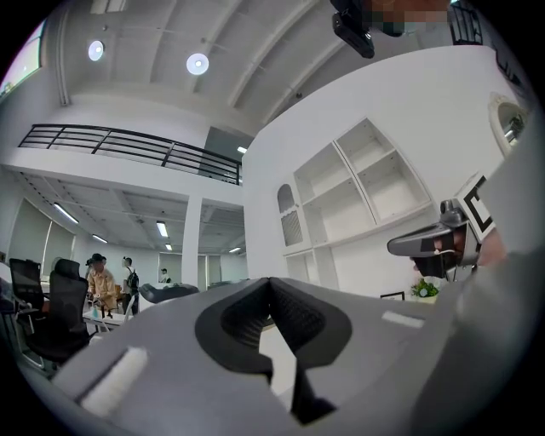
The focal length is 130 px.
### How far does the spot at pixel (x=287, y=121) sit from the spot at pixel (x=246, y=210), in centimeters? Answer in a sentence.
The spot at pixel (x=246, y=210) and the spot at pixel (x=287, y=121) are 164.4 cm apart.

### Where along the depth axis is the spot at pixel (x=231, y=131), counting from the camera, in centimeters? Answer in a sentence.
The depth of the spot at pixel (x=231, y=131) is 349.1 cm.

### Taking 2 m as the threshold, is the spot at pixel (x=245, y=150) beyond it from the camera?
Yes.

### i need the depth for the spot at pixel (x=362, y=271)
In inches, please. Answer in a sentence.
Measured from the camera, the spot at pixel (x=362, y=271) is 29.0 in away.

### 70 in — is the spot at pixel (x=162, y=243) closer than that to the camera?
No.

